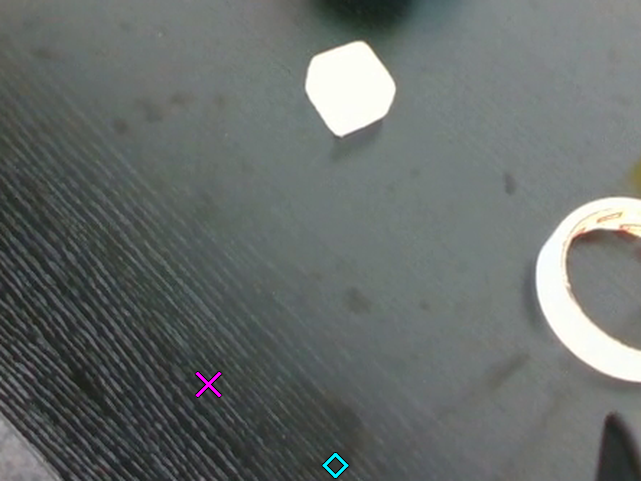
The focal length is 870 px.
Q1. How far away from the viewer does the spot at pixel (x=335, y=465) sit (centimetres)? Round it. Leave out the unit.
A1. 38

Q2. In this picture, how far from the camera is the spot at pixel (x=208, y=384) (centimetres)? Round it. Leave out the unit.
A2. 39

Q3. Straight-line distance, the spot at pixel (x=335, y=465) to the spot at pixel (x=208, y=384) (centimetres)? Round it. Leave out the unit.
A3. 7

